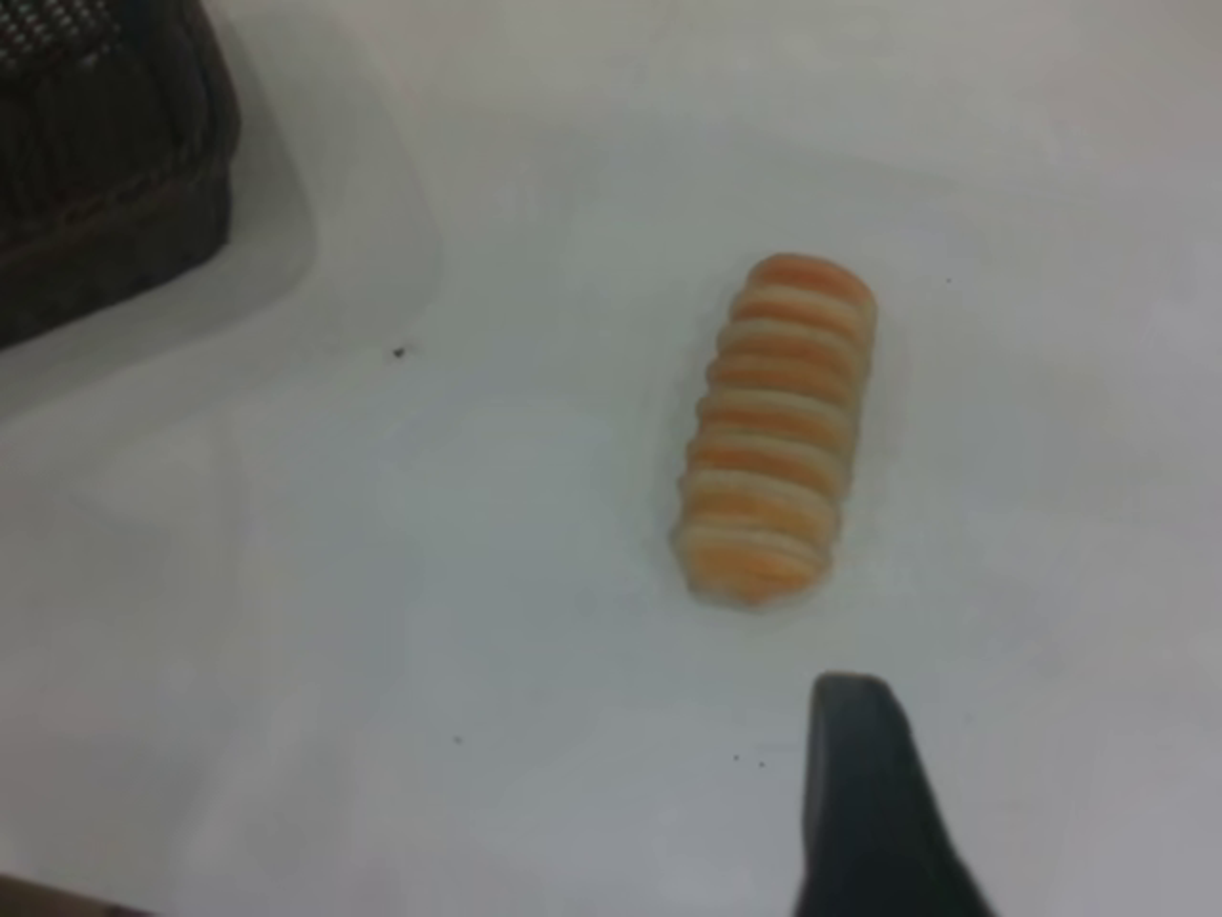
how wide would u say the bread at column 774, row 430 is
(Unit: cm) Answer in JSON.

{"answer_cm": 6.2}

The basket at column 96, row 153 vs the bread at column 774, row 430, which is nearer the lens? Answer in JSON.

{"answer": "bread"}

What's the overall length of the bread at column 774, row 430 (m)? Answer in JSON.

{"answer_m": 0.143}

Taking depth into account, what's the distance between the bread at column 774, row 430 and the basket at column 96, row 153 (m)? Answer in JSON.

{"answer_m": 0.353}

